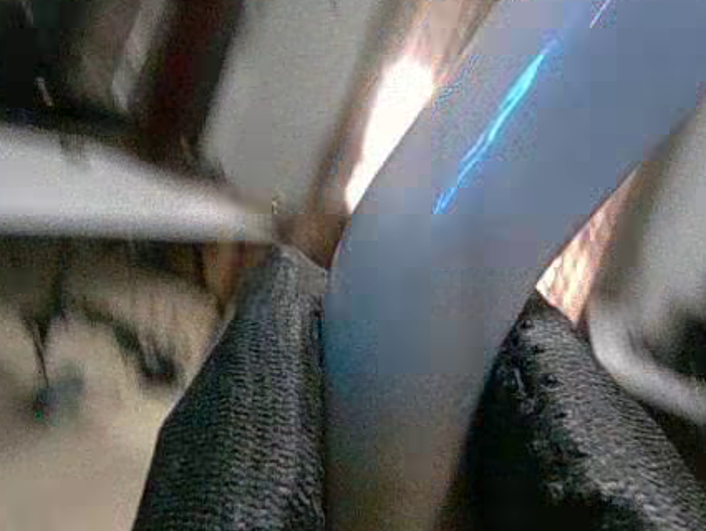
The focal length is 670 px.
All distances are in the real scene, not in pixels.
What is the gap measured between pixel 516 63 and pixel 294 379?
0.039 metres

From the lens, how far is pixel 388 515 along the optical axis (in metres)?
0.076

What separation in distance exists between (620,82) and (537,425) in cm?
3.6

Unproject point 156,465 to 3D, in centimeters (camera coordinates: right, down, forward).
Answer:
(-1.8, 1.8, 6.2)

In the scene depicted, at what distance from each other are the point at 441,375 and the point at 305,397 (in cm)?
1.6

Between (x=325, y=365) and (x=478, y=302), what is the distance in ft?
0.059

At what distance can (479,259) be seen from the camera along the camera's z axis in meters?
0.070

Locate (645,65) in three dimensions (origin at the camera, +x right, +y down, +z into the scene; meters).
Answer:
(0.030, -0.021, 0.070)

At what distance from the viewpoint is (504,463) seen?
6.6 centimetres

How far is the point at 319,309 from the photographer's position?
78mm

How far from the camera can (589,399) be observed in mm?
64

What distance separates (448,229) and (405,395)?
1.8 centimetres

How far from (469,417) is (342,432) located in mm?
14

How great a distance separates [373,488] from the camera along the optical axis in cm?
7.5

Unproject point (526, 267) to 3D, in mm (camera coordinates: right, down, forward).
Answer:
(18, 0, 72)

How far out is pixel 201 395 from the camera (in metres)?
0.064

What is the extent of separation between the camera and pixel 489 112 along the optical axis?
70 millimetres

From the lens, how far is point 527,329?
0.074 metres
